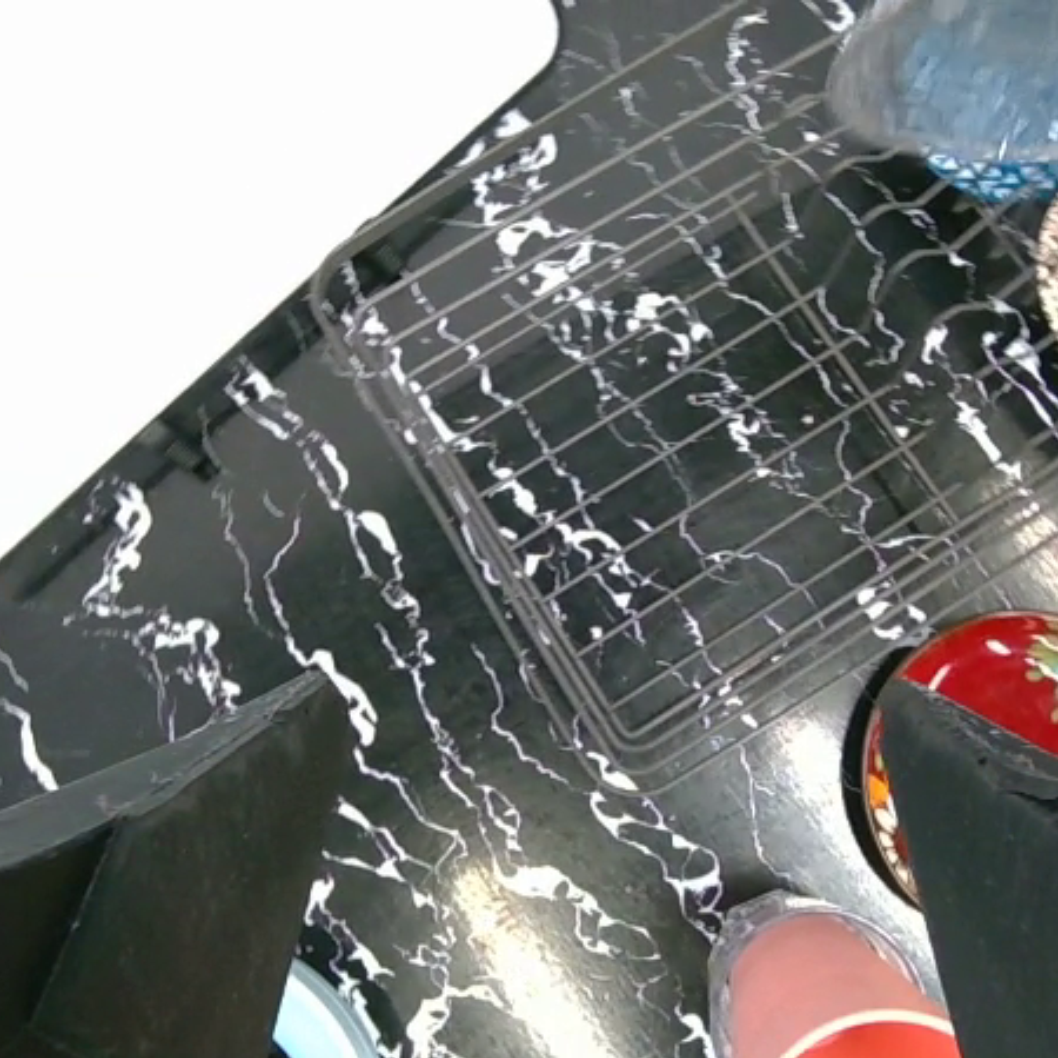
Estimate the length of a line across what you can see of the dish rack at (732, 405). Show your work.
Actual size ≈ 34.4 cm
Opposite edges: (647, 53), (985, 585)
Apparent size = √((985 − 647)² + (585 − 53)²) = 630 px
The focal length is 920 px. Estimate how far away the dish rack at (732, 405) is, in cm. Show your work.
Depth = focal length × actual size / apparent size = 920 × 34.4 / 630 = 50.2 cm
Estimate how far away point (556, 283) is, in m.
0.48
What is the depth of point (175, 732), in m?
0.44
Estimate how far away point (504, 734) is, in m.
0.45
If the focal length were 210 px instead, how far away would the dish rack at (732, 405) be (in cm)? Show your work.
Depth = focal length × actual size / apparent size = 210 × 34.4 / 630 = 11.5 cm
